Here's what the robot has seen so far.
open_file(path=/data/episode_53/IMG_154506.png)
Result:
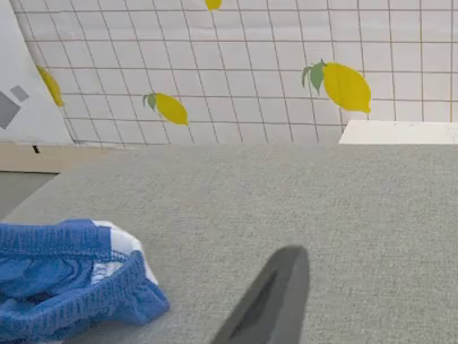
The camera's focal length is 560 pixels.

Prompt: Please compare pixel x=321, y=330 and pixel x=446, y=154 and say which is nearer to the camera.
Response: Measured from the camera, the closer of pixel x=321, y=330 and pixel x=446, y=154 is pixel x=321, y=330.

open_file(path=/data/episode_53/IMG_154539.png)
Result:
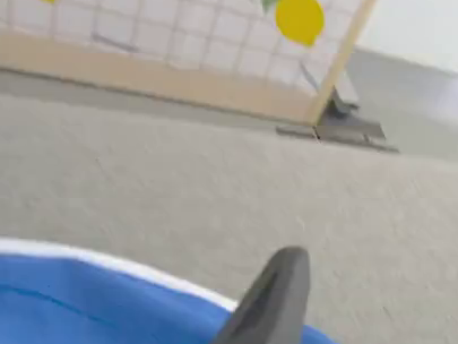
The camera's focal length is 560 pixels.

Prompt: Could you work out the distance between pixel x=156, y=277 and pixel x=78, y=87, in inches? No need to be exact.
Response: Taking depth into account, pixel x=156, y=277 and pixel x=78, y=87 are 27in apart.

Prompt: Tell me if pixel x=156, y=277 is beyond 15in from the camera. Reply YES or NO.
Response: NO

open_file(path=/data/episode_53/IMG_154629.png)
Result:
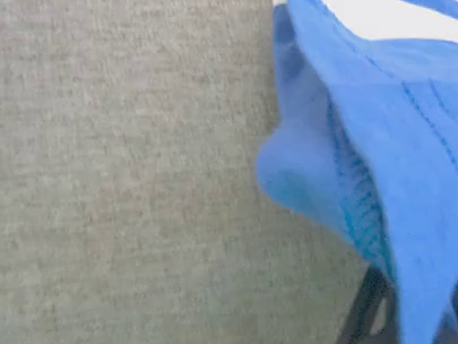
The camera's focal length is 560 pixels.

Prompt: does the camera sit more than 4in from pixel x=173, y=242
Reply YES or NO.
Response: YES

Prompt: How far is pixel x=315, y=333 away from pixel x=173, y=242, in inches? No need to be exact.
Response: The straight-line distance between pixel x=315, y=333 and pixel x=173, y=242 is 2in.

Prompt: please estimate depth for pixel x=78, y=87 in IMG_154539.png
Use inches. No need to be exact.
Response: From the lens, pixel x=78, y=87 in IMG_154539.png is about 36in away.

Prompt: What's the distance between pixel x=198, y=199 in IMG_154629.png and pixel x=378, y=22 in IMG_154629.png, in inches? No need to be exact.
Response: distance from pixel x=198, y=199 in IMG_154629.png to pixel x=378, y=22 in IMG_154629.png is roughly 3in

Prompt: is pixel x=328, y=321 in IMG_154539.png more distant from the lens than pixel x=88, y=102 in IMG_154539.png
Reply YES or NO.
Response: NO

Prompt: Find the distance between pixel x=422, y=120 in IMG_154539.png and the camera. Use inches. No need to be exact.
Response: The camera sees pixel x=422, y=120 in IMG_154539.png at a depth of 45in.

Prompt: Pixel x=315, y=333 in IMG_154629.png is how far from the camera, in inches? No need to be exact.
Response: The z-distance from the camera to pixel x=315, y=333 in IMG_154629.png is 6in.

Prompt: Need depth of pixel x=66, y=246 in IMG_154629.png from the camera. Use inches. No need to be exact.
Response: The camera sees pixel x=66, y=246 in IMG_154629.png at a depth of 6in.

